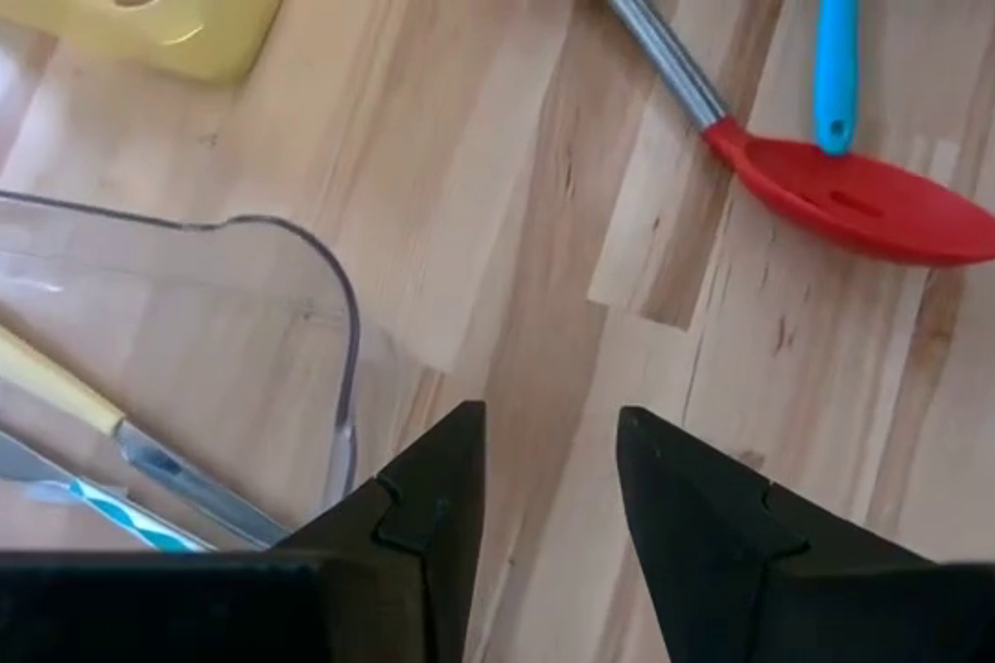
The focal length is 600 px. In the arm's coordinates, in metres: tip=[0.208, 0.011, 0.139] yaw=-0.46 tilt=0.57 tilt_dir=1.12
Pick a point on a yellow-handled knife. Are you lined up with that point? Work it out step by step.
Yellow-handled knife: at (13, 360)
Where the gripper would land: (523, 460)
Error right in the image ≈ -0.209 m
Error up in the image ≈ 0.039 m
Image right, in the arm's axes = (cos(yaw), sin(yaw)) = (cos(-0.46), sin(-0.46)) = (0.896, -0.444)
Image up, in the arm's axes = (-sin(yaw), cos(yaw)) = (0.444, 0.896)
Move = error right * image right + error up * image up = -0.209 * (0.896, -0.444) + 0.039 * (0.444, 0.896) = (-0.170, 0.128) m
New position = tip + move = (0.208, 0.011) + (-0.170, 0.128) = (0.038, 0.139) m
Length of the move = sqrt((-0.170)^2 + 0.128^2) = 0.213 m
Lined up (within 0.02 m)? 0.213 >= 0.02, so no
